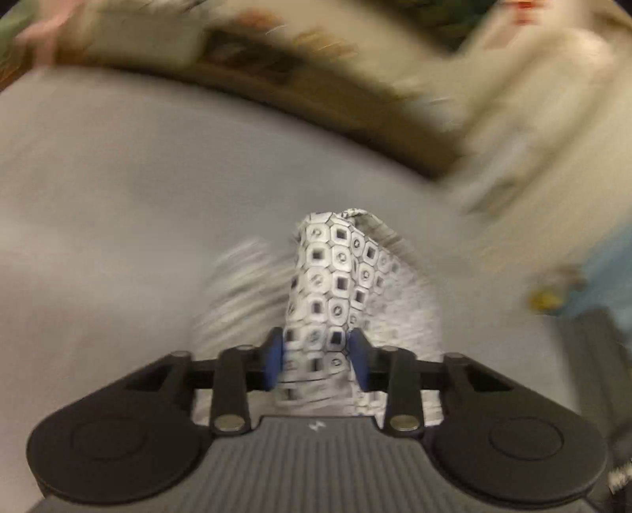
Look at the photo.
In the real scene, point (311, 340) and point (186, 117) are separated by 35.7 centimeters, point to point.
In the real scene, point (222, 135) and point (453, 160) are separated by 161.5 centimeters, point to point.
In the real scene, point (510, 270) and point (305, 119) are separated by 116.1 centimeters, point to point.
Between point (311, 340) and point (186, 117), the one that lies farther from the camera is point (186, 117).
Looking at point (453, 160) and point (305, 119), the camera sits closer to point (305, 119).
